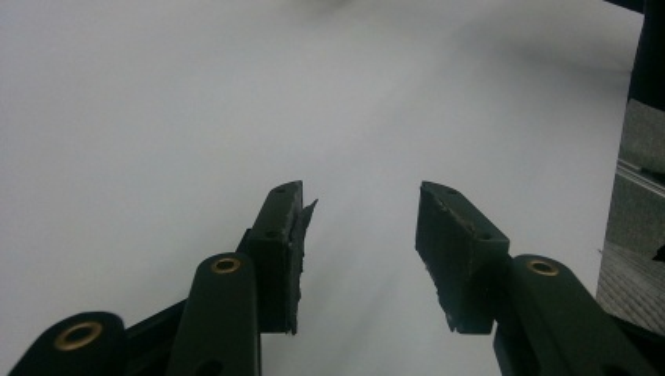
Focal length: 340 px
From the camera's viewpoint, the farther of the spot at (582, 253) and the spot at (577, 69) is the spot at (577, 69).
Of the spot at (596, 209) and the spot at (593, 108), the one sitting further away is the spot at (593, 108).
The direct distance between the spot at (596, 209) and the spot at (563, 207) works out to 1.0 in.
The Euclidean distance from the spot at (582, 253) to the spot at (593, 108) measures 6.5 in.
Looking through the camera, the spot at (563, 207) is about 8.9 in away.
The distance between the lens and the spot at (623, 328) is 2.4 in.
Straight-line distance, the spot at (577, 69) to the spot at (623, 328): 14.4 in.
The depth of the spot at (353, 318) is 6.6 in.
